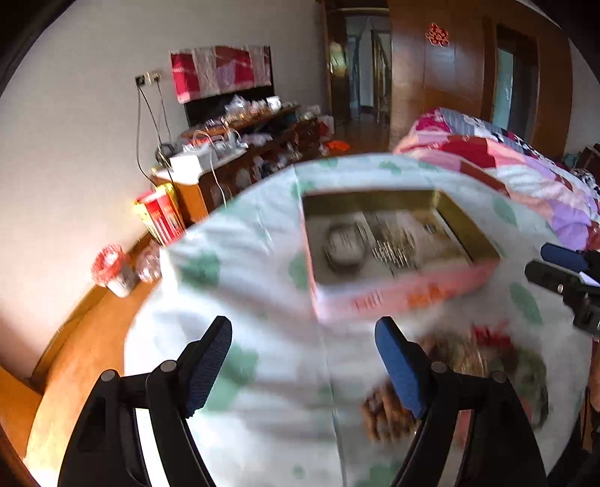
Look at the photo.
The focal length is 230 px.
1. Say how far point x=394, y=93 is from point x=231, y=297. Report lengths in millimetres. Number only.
3146
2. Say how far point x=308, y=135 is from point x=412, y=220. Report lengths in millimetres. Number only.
1791
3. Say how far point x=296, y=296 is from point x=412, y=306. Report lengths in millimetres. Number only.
106
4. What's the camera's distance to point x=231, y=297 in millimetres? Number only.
203
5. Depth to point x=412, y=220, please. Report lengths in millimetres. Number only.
284
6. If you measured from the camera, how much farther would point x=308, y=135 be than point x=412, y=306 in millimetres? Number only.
1583
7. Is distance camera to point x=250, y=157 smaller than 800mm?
no
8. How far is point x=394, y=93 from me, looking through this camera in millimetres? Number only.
2185
